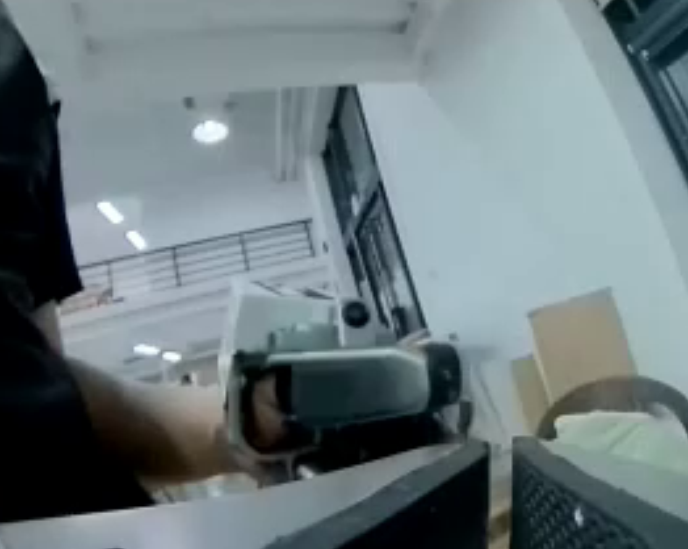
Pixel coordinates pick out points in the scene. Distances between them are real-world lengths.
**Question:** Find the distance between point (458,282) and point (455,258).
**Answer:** 0.16m

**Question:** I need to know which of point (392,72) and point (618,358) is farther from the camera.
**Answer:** point (392,72)

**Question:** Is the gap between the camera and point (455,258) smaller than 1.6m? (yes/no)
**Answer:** no

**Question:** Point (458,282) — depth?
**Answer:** 2.44m

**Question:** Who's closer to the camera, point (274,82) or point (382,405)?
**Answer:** point (382,405)

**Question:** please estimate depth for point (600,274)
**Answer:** 1.25m

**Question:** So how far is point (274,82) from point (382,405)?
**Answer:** 2.35m

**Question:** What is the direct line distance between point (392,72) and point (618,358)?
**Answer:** 2.02m

